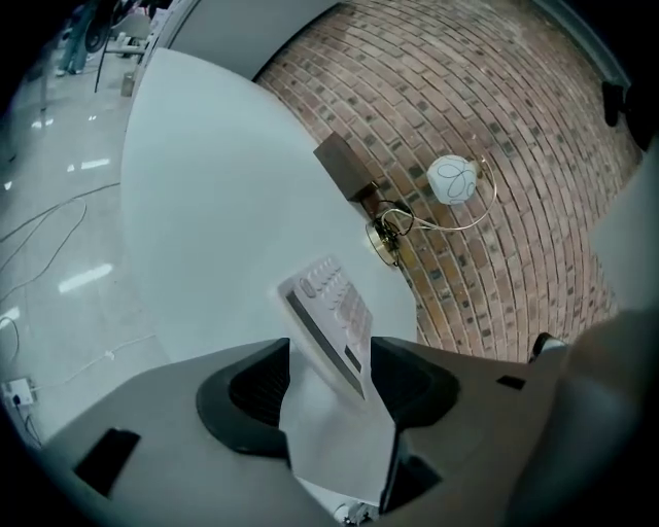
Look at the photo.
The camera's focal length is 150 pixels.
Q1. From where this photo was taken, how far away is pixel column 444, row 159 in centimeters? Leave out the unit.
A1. 29.6

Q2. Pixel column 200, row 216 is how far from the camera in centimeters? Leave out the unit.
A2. 11.2

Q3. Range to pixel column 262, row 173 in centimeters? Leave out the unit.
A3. 20.5

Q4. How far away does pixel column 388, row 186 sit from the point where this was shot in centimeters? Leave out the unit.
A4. 50.2

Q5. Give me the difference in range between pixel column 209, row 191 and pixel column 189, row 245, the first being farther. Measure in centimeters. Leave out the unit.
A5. 3.1

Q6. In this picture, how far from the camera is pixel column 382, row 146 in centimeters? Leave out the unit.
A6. 46.4

